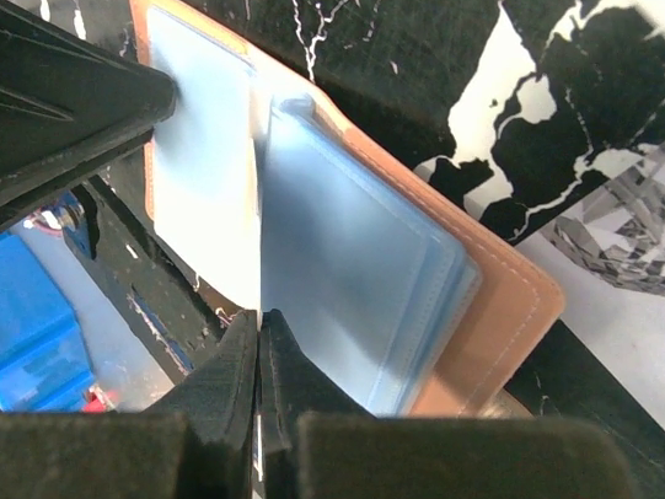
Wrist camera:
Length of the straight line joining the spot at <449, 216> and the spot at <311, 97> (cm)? 4.7
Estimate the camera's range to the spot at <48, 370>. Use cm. 57.4
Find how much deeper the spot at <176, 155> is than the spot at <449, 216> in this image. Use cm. 6.8
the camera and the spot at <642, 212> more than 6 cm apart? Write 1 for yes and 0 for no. 1
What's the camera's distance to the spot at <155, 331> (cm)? 34.7
